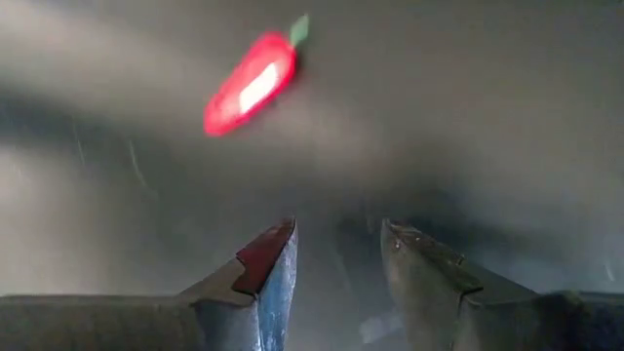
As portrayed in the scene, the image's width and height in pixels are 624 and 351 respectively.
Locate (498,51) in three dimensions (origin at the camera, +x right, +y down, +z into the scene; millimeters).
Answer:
(65, -45, 110)

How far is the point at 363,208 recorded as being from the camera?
126 mm

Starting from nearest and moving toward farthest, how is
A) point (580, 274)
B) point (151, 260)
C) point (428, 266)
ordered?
point (428, 266)
point (580, 274)
point (151, 260)

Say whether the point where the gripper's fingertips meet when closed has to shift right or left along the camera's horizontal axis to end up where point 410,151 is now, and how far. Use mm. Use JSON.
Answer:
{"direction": "right", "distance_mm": 27}

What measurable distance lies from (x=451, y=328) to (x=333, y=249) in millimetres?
71

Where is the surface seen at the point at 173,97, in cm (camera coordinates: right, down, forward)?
(-6.9, -4.0, 15.4)

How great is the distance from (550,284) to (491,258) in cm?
2.0

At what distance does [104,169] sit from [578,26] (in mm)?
216

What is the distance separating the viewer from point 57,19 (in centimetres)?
17.8

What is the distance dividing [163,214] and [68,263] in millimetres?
77

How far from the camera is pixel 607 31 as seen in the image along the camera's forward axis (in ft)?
0.329

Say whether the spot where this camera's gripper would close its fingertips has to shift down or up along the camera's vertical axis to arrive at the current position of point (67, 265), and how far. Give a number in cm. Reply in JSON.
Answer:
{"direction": "down", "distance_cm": 3.2}

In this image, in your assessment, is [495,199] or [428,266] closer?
[428,266]

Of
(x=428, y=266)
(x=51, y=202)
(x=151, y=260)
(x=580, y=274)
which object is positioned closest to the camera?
(x=428, y=266)

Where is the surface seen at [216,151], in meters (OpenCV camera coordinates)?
(-0.045, -0.012, 0.147)

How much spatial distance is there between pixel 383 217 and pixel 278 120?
6.0 centimetres

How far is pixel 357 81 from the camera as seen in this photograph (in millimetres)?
126

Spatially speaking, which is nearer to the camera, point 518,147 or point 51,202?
point 518,147

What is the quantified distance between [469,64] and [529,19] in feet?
0.076

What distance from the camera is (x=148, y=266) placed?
0.162 meters

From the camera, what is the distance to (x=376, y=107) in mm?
124

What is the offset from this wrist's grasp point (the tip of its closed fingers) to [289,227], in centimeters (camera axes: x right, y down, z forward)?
(-1.7, -0.4, -1.6)

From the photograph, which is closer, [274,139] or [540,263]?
[540,263]

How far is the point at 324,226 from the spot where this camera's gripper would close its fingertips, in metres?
0.023

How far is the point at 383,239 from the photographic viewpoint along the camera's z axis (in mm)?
103

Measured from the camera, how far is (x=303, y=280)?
135 mm

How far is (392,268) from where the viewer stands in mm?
93
